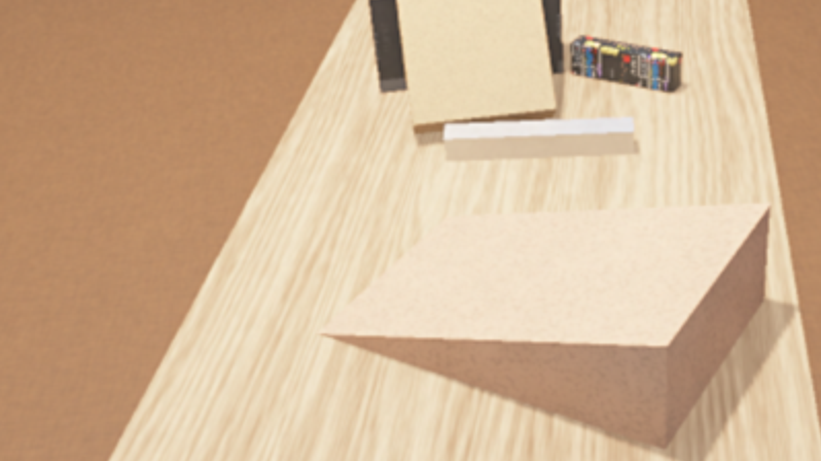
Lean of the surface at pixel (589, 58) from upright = 0 deg
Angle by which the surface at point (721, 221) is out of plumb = 73 deg
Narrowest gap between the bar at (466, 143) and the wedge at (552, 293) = 6.6 cm
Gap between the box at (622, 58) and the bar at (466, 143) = 7.0 cm
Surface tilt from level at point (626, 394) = 90 deg
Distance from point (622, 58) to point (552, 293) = 30.0 cm
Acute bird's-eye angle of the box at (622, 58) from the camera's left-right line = 34 deg
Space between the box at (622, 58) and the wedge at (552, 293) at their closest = 19.9 cm
